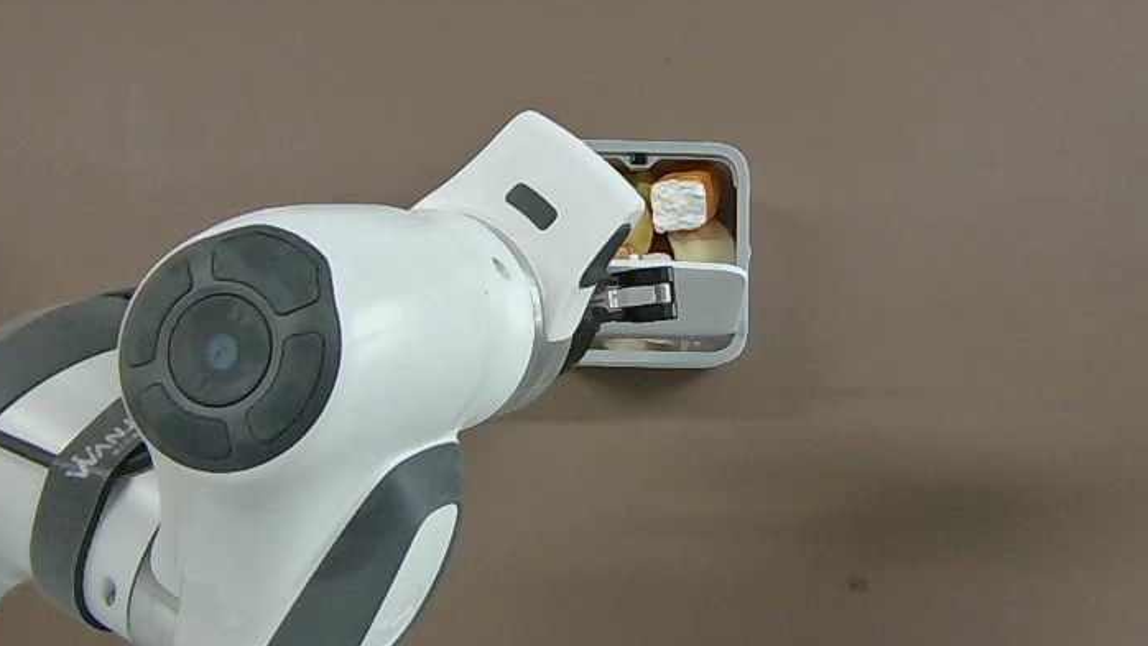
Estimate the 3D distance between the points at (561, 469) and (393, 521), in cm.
49.5
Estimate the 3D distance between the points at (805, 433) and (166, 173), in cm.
53.7
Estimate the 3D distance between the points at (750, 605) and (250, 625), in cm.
55.1
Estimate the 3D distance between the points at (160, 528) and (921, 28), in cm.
72.2
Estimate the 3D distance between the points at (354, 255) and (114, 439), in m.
0.115
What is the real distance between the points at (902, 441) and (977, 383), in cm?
7.4
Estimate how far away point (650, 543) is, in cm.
85.2
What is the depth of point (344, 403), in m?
0.326
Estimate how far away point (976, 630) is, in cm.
84.8
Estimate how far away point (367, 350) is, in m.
0.329
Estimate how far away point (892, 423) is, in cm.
86.4
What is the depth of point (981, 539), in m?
0.855
